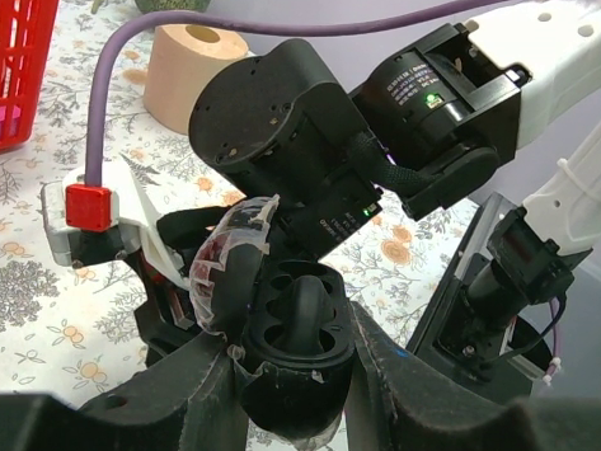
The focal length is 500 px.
Prompt: Do you think the point at (281, 229) or the open black charging case at (290, 337) is closer to the camera?
Response: The open black charging case at (290, 337).

Prompt: Looking at this photo, would you say the point at (32, 74) is nearer to the camera than the point at (517, 142)?
Response: No.

Prompt: Can you tell how much farther the camera is from the point at (99, 20) than from the point at (344, 127)?
Response: About 49.9 cm.

Prompt: From this vantage point, how far off is the point at (461, 325)?
Response: About 54.3 cm.

Prompt: In the actual world, the point at (517, 142) is how far from the point at (425, 170)?
Response: About 6.1 cm.

Prompt: Is the point at (425, 170) out past 14 cm from the camera?
Response: Yes.

